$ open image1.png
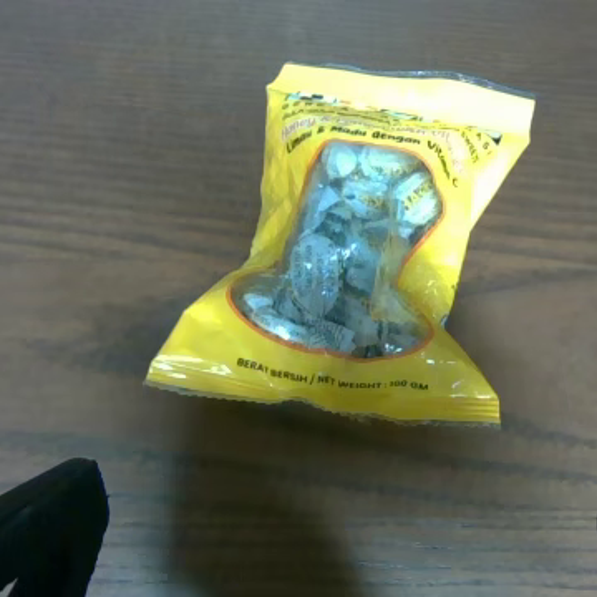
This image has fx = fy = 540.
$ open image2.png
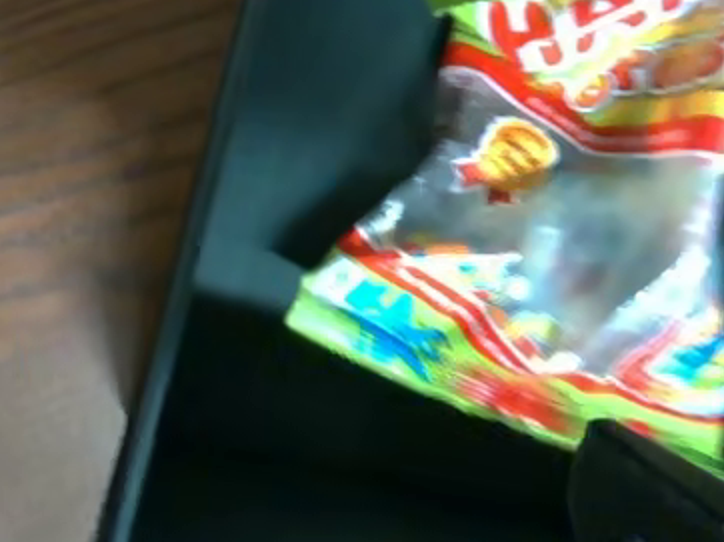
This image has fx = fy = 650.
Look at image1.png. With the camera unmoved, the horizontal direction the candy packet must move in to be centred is left.
